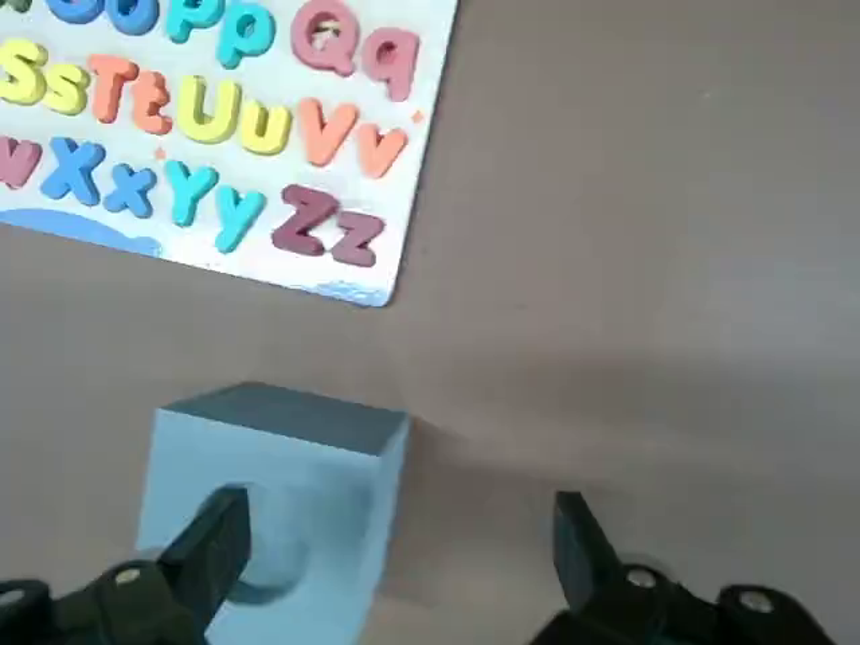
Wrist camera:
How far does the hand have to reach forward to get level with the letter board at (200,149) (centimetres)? 12.9 centimetres
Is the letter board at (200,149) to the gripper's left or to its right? Left
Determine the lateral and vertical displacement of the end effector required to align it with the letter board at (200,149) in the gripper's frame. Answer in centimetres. Left: 11.4 centimetres; up: 12.9 centimetres
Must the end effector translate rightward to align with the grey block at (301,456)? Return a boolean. False
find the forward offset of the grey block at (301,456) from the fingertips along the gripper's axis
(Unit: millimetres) 40 millimetres
